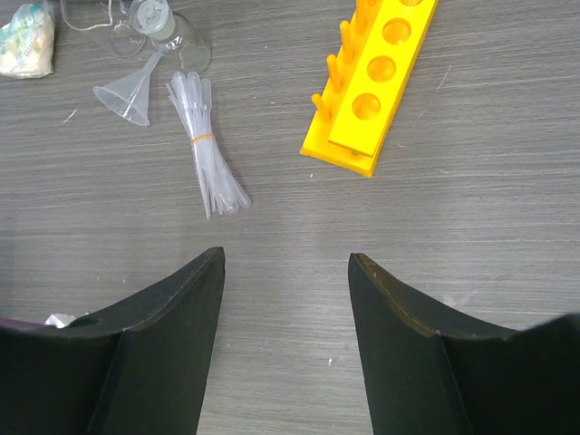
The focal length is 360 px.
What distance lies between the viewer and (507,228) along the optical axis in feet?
1.112

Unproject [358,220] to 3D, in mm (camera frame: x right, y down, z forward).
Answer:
(69, 4, 365)

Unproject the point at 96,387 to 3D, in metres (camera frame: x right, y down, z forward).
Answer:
(-0.032, 0.028, 0.057)

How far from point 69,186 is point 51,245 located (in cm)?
7.6

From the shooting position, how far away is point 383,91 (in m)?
0.275

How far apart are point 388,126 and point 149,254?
0.295 meters

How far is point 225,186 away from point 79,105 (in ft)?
0.751

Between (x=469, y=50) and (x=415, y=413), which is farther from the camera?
(x=469, y=50)

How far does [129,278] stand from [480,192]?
39.1 centimetres

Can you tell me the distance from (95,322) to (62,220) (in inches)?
16.89

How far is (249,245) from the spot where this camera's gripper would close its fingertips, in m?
0.240

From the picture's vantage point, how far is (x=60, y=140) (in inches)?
17.08

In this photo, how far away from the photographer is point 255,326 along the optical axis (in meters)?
0.380

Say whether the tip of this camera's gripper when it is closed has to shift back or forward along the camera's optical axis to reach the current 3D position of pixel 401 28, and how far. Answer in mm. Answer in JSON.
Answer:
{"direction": "forward", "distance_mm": 130}

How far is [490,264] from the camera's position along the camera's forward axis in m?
0.341

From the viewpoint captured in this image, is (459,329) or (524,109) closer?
(459,329)

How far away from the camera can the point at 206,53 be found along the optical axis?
0.392 meters

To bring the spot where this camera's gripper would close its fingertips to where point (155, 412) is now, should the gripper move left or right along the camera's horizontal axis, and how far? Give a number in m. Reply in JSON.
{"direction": "left", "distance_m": 0.027}

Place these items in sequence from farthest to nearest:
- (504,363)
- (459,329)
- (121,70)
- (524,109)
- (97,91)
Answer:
(121,70)
(97,91)
(524,109)
(459,329)
(504,363)

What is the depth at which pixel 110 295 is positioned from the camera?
0.413 meters

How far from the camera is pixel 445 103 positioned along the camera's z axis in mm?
354

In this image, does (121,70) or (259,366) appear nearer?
(259,366)

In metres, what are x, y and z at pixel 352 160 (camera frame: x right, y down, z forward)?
(0.061, -0.056, 0.352)

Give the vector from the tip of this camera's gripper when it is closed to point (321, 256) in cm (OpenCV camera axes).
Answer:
(3.4, 2.2, 22.1)

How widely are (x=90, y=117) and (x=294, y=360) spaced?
37.2 centimetres

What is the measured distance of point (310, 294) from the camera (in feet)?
1.217

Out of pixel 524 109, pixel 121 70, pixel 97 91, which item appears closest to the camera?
pixel 524 109
